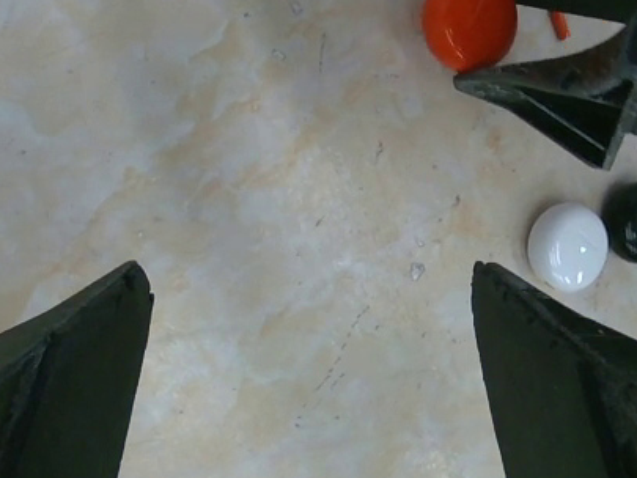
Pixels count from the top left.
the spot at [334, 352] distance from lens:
0.306 m
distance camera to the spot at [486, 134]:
0.331 m
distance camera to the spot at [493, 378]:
0.133 m
